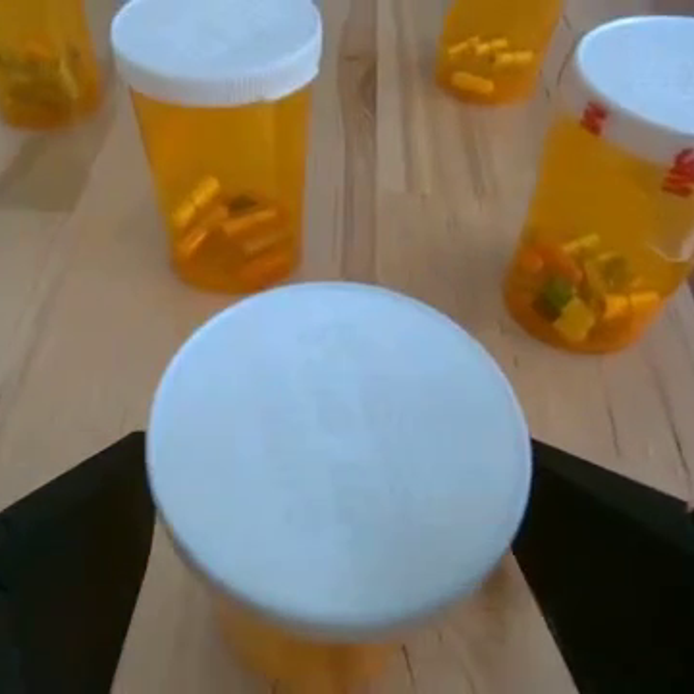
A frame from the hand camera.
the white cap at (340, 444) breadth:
4.4 cm
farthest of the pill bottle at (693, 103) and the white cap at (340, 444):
the pill bottle
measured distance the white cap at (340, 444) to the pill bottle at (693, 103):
9.8 cm
